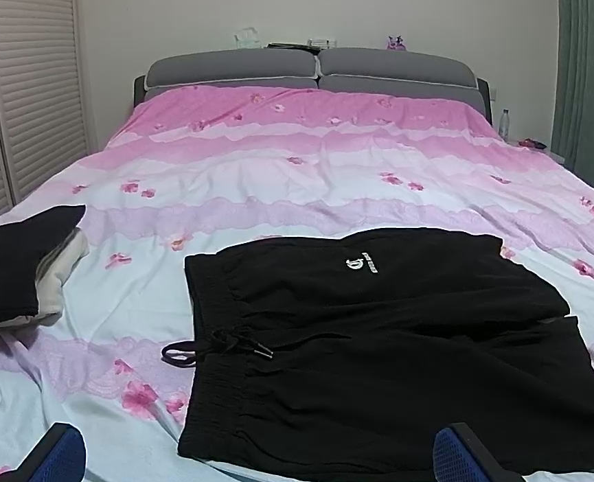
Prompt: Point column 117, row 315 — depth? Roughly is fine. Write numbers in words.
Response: Fifty-three centimetres

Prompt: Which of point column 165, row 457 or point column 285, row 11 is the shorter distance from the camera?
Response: Point column 165, row 457

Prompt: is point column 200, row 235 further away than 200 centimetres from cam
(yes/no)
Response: No

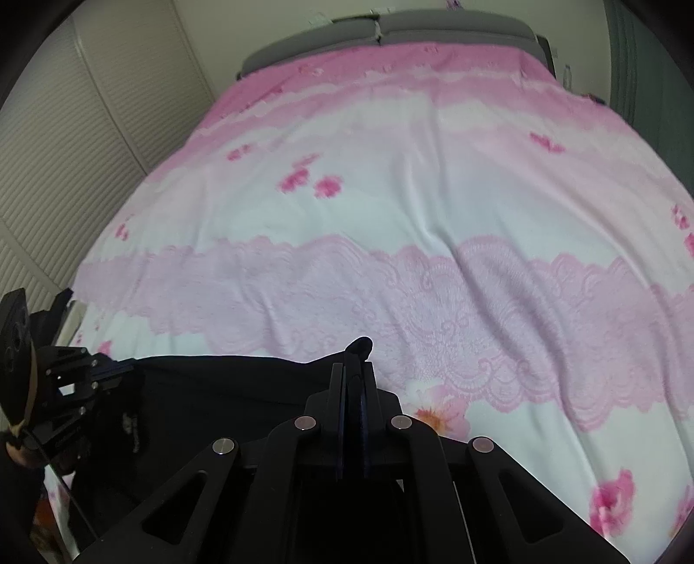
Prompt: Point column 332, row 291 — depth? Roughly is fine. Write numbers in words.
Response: Twenty-two centimetres

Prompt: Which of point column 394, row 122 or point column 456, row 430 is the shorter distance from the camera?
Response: Point column 456, row 430

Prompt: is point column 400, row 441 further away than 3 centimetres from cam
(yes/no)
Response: Yes

